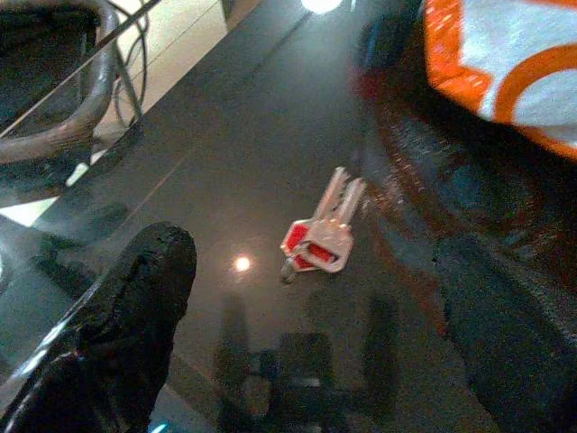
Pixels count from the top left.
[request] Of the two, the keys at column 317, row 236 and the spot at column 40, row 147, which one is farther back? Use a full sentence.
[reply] Given the keys at column 317, row 236 and the spot at column 40, row 147, the farther one from the lens is the spot at column 40, row 147.
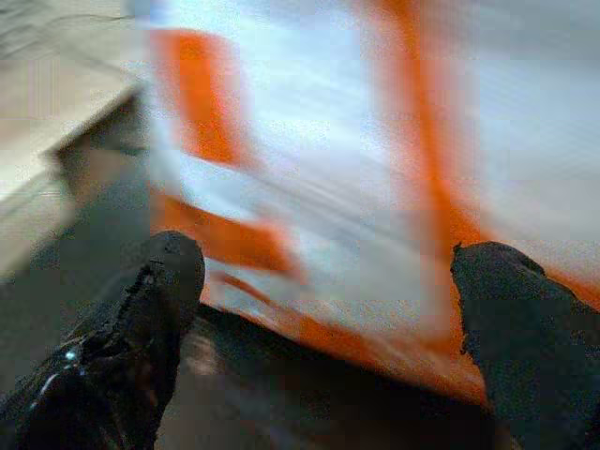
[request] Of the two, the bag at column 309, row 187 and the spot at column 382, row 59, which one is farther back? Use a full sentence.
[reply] Given the bag at column 309, row 187 and the spot at column 382, row 59, the farther one from the lens is the bag at column 309, row 187.
